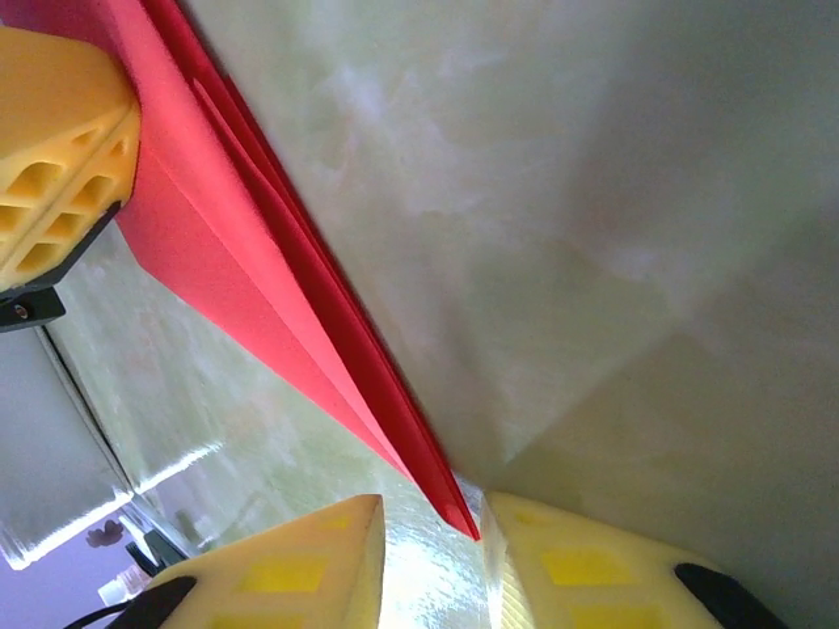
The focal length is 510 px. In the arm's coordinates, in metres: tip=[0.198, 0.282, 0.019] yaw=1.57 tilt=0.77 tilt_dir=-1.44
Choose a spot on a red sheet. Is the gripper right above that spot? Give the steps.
Red sheet: at (216, 223)
Going straight down, the gripper lands at: (451, 497)
Gap right in the image ≈ -0.067 m
Gap up in the image ≈ 0.040 m
Image right, in the arm's axes = (cos(yaw), sin(yaw)) = (cos(1.57), sin(1.57)) = (0.001, 1.000)
Image up, in the arm's axes = (-sin(yaw), cos(yaw)) = (-1.000, 0.001)
Move = gap right × image right + gap up × image up = -0.067 × (0.001, 1.000) + 0.040 × (-1.000, 0.001) = (-0.040, -0.067) m
Goal = tip + move = (0.198, 0.282) + (-0.040, -0.067) = (0.158, 0.215) m
Distance to move = √((-0.040)² + (-0.067)²) = 0.078 m
Lined up (within 0.02 m)? 0.078 ≥ 0.02, so no
